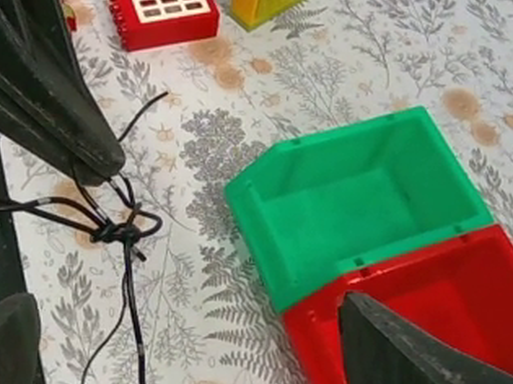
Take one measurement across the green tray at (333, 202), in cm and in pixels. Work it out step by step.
Real size ≈ 18.5 cm
Edges: (245, 241), (453, 155)
Size in the image = √((453 − 245)² + (241 − 155)²) = 225 px
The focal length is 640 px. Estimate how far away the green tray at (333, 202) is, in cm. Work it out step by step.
Depth = focal length × real size / size in the image = 640 × 18.5 / 225 = 52.6 cm
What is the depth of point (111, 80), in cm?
63.2
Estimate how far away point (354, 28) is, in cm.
69.6
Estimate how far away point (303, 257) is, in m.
0.554
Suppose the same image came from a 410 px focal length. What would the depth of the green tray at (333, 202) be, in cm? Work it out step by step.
Depth = focal length × real size / size in the image = 410 × 18.5 / 225 = 33.7 cm
